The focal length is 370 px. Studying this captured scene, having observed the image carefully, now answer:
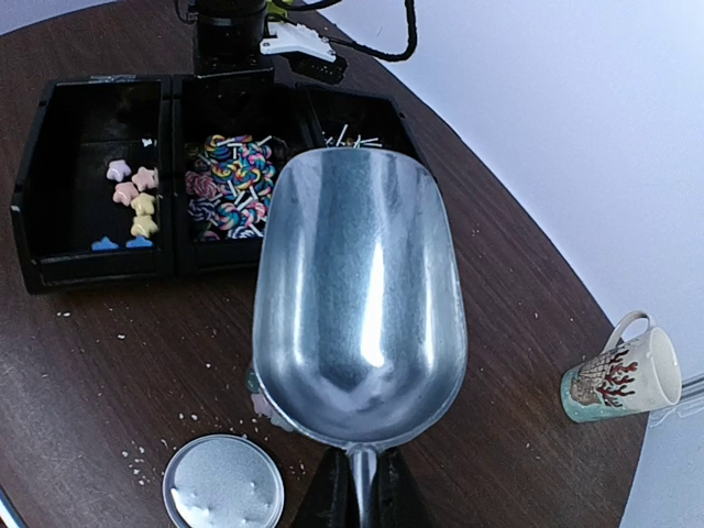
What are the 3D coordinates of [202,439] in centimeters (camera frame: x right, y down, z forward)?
(-11.0, 12.6, 22.8)

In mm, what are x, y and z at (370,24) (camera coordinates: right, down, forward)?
(23, -434, 591)

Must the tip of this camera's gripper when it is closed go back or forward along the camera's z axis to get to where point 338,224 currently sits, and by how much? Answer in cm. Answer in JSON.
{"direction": "forward", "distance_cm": 2.6}

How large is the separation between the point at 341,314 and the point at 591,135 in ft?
1.73

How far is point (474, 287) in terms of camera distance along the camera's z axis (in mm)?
423

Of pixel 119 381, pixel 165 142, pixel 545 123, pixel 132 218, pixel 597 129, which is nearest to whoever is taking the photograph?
pixel 119 381

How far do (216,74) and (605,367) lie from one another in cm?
48.9

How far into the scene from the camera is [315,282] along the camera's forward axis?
0.357 feet

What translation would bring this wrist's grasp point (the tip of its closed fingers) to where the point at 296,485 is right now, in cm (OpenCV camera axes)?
(-4.8, 11.6, 15.4)

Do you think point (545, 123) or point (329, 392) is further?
point (545, 123)

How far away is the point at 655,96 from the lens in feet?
1.17

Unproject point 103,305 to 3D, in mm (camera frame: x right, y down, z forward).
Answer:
(-199, 34, 245)

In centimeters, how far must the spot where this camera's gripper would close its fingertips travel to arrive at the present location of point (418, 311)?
4.6

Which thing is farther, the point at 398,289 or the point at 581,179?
the point at 581,179

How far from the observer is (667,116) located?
0.36m

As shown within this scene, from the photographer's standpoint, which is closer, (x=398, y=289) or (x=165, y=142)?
(x=398, y=289)

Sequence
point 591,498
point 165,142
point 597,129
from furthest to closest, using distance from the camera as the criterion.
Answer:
point 597,129 > point 591,498 > point 165,142

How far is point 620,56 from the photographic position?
1.195 feet

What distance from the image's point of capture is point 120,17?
0.40 meters

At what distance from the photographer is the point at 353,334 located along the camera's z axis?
0.341ft

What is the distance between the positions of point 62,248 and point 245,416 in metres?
0.20

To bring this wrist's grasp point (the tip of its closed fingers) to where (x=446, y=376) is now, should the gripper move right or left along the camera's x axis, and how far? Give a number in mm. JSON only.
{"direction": "right", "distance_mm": 22}

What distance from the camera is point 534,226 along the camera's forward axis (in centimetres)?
55.1

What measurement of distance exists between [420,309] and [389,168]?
0.05 meters

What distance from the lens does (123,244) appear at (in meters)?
0.27

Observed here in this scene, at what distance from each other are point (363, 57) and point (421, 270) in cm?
58.7

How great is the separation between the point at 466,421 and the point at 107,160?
431mm
